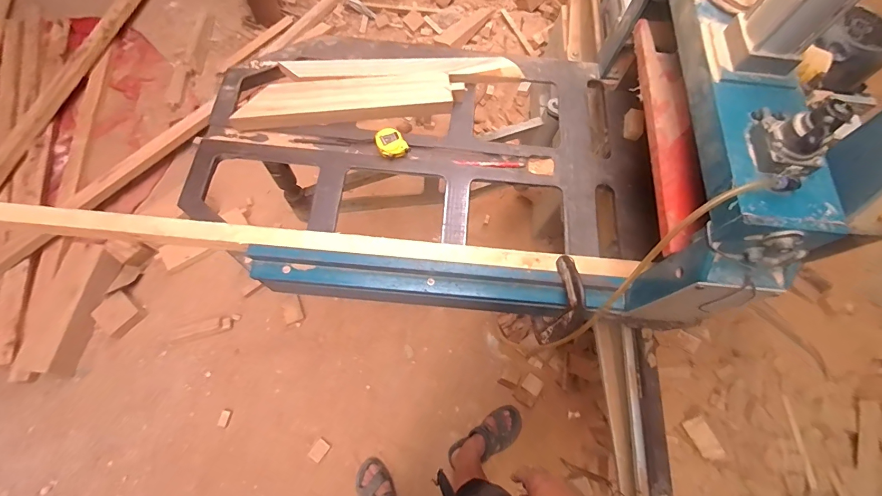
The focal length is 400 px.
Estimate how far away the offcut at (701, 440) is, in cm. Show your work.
Edges: (691, 418), (718, 460)
Actual span ≈ 16.1 cm
Apparent span = √((718 - 691)² + (460 - 418)²) = 50 px
Distance = focal length · actual span / apparent span = 400 · 16.1 / 50 = 128.8 cm
